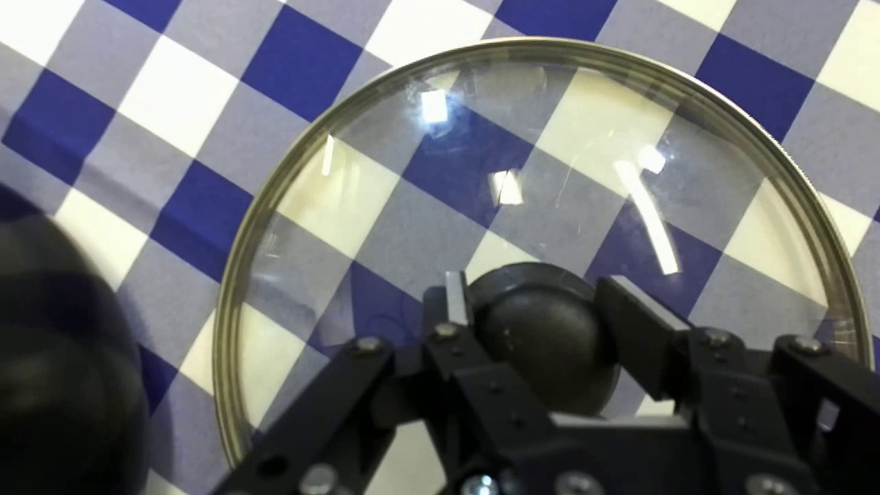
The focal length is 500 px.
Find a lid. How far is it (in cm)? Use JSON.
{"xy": [530, 148], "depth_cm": 21.2}
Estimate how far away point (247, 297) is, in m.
0.216
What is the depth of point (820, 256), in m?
0.199
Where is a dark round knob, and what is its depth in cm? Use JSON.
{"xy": [542, 332], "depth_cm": 15.0}
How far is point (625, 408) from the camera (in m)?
0.203
